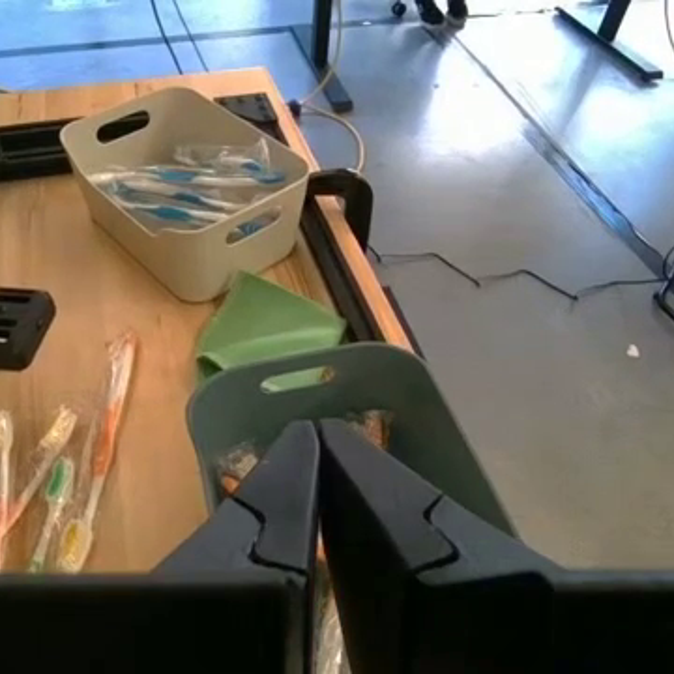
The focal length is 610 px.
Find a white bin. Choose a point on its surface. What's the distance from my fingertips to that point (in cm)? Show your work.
Where the fingertips would meet: pixel (323, 439), depth ≈ 10.9 cm
White bin: pixel (193, 261), depth ≈ 46.0 cm
Ahead = object depth - fingertip depth = 46.0 - 10.9 = 35.1 cm
Right of the fingertips ≈ -6.5 cm
Down from the fingertips ≈ -7.6 cm
Straight-line distance = √(ahead² + right² + down²) = √(35.1² + (-6.5)² + (-7.6)²) = 36.5 cm
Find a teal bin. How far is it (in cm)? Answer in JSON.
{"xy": [377, 377], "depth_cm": 37.2}
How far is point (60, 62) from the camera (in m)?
2.573
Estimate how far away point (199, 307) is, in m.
0.493
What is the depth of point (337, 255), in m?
0.514
